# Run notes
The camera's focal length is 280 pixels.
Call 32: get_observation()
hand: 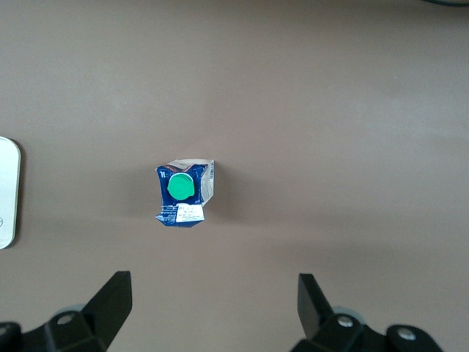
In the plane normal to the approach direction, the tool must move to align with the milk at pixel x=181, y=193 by 5.4 cm to the left and 1.8 cm up.
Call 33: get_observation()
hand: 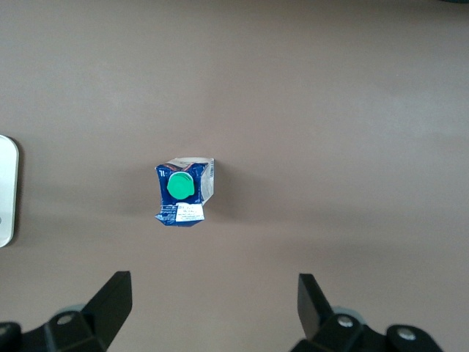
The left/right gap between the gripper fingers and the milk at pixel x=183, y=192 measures 5.1 cm to the left.
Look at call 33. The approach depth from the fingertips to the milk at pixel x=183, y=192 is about 18.5 cm.
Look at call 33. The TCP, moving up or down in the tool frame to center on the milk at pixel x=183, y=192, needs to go 2.0 cm up.
